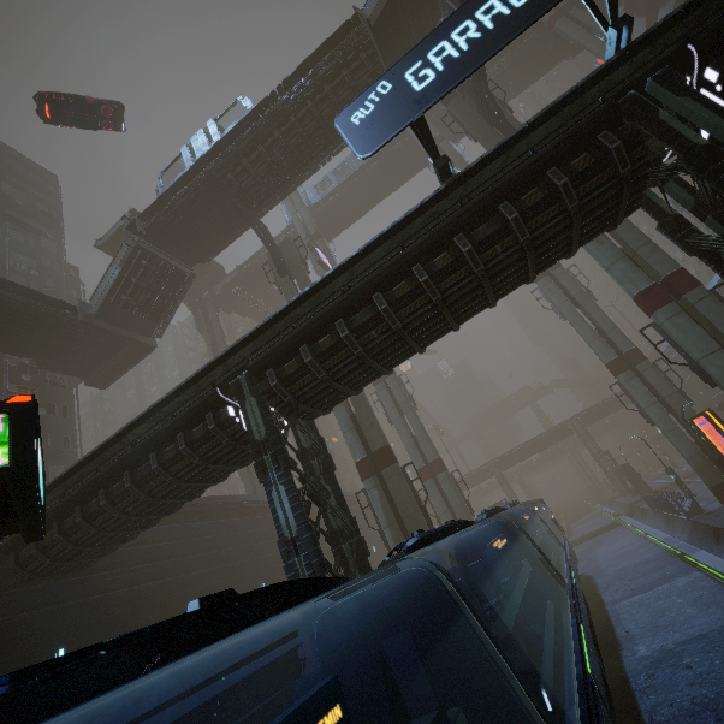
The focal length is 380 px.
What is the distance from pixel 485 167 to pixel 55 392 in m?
38.4

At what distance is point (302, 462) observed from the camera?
13882mm

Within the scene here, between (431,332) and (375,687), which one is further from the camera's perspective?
(431,332)

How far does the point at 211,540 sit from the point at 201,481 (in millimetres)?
12402

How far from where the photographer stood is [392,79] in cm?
967

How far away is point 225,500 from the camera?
2753 cm

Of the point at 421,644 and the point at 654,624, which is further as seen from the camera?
the point at 654,624

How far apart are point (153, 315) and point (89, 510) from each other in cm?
1674

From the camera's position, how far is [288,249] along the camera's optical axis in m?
27.8

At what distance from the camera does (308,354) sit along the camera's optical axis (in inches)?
446

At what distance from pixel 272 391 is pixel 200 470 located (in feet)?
14.3

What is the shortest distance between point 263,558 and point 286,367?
20.7 metres

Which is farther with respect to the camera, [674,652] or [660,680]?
[674,652]

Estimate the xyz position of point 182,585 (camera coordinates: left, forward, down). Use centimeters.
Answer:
(968, 2071, 1202)

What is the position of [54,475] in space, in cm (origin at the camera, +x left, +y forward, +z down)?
(2344, 2955, 868)

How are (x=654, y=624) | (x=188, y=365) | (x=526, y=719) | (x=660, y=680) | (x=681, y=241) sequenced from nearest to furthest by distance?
1. (x=526, y=719)
2. (x=681, y=241)
3. (x=660, y=680)
4. (x=654, y=624)
5. (x=188, y=365)

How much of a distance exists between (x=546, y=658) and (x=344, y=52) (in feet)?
91.3

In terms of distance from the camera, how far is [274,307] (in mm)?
54920

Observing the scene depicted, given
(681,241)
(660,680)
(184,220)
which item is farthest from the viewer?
(184,220)

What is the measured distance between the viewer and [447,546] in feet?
178

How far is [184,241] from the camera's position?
27.5 metres

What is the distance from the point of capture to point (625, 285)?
17270 millimetres

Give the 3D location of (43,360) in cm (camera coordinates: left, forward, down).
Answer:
(2235, 2734, -12)
